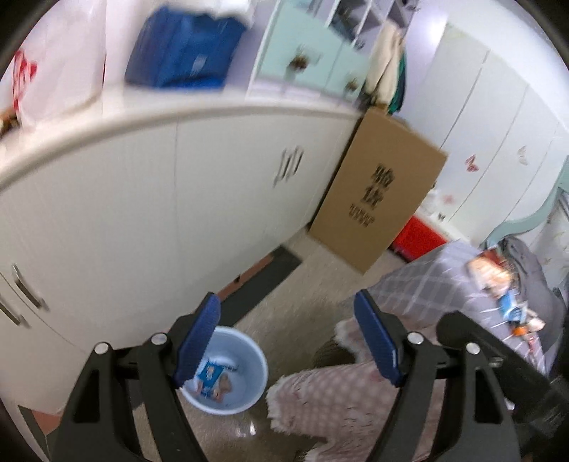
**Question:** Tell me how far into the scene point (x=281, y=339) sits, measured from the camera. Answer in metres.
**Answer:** Depth: 0.839 m.

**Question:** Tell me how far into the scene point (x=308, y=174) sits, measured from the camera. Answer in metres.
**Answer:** Depth: 0.852 m.

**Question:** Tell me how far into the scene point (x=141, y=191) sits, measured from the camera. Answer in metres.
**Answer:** Depth: 0.300 m.

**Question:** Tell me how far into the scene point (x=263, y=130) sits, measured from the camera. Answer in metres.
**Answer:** Depth: 0.465 m.

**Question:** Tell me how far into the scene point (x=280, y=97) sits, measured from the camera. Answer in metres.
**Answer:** Depth: 0.519 m.

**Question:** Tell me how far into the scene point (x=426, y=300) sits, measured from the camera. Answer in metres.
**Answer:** Depth: 0.252 m.

